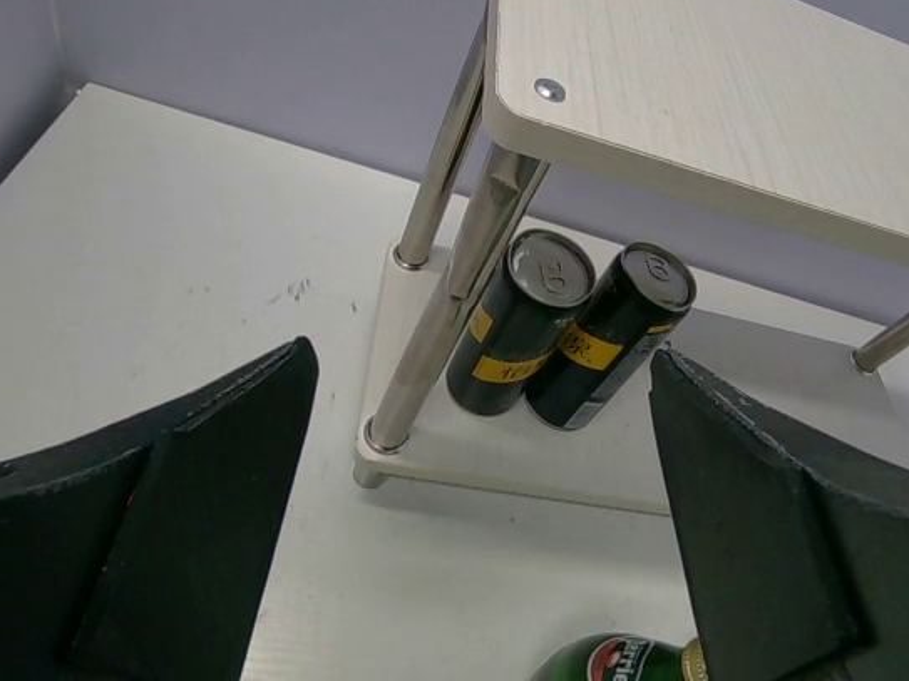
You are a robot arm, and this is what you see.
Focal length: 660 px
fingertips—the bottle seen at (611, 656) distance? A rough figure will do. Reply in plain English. The gap is 283 millimeters.
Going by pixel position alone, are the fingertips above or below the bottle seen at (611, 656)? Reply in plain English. The fingertips appear above the bottle seen at (611, 656) in the frame.
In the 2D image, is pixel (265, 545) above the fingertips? No.
